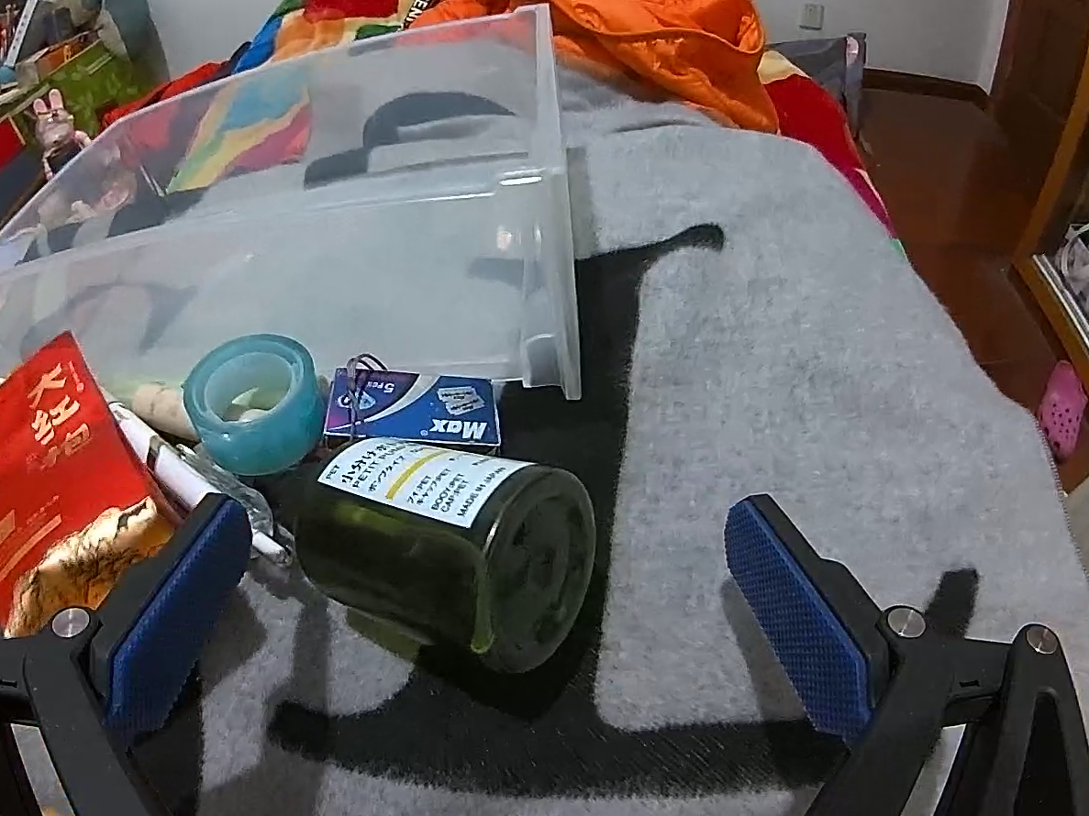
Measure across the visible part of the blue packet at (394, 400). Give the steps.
Real size ≈ 4.7 cm
Edges: (330, 396), (496, 408)
Size in pixels = √((496 − 330)² + (408 − 396)²) = 166 px
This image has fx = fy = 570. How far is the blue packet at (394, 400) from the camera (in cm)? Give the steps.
Distance = focal length × real size ÷ size in pixels = 570 × 4.7 ÷ 166 = 16.1 cm
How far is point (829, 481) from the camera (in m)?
0.132
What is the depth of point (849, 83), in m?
1.247
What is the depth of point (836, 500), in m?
0.128
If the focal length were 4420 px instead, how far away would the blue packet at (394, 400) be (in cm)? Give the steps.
Distance = focal length × real size ÷ size in pixels = 4420 × 4.7 ÷ 166 = 125.1 cm
